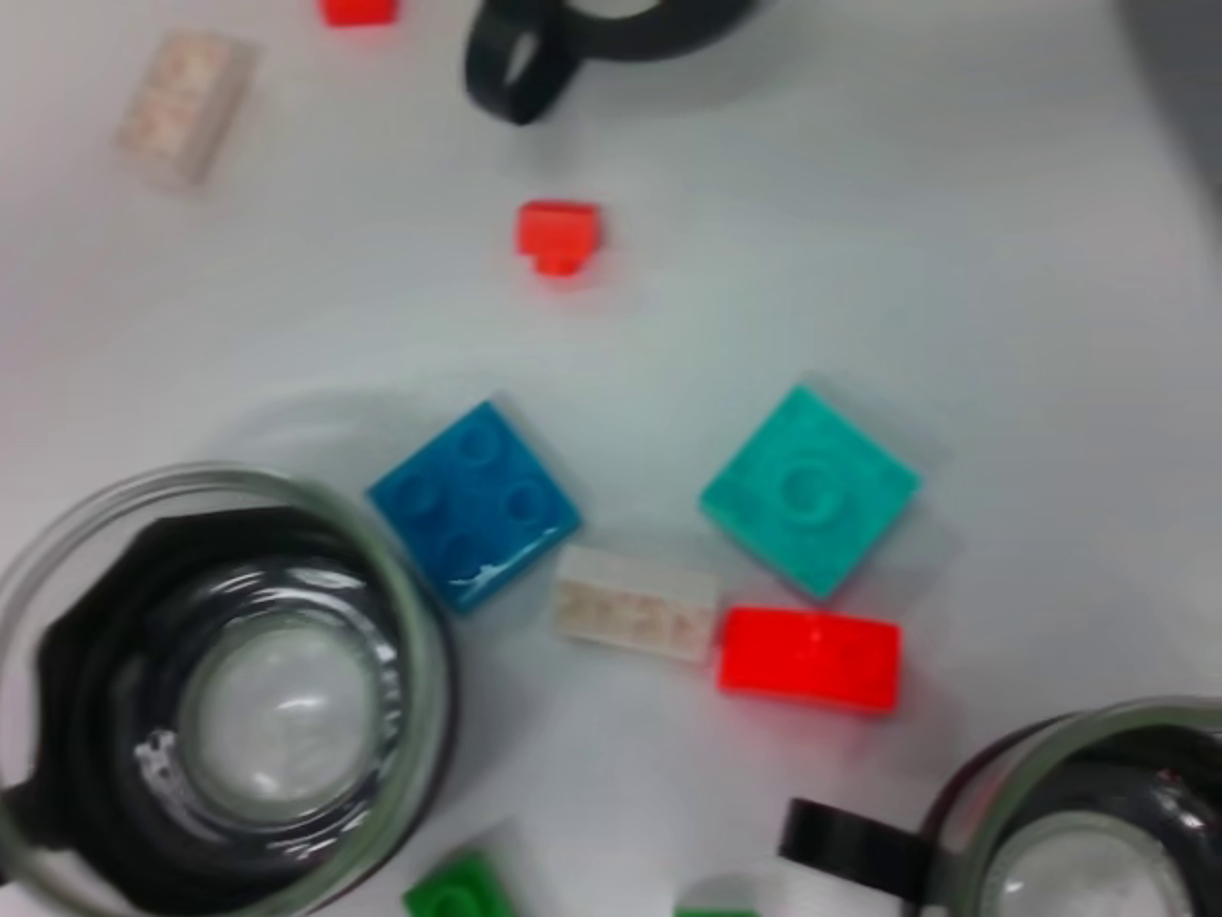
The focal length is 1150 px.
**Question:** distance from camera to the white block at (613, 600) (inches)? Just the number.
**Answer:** 9

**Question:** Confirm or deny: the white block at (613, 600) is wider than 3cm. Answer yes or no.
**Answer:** No.

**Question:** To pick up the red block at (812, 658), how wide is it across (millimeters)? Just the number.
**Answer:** 16

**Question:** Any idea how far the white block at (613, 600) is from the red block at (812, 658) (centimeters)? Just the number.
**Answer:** 4

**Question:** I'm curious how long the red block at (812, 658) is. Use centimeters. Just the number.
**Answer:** 3

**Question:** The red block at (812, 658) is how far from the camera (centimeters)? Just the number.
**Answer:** 22

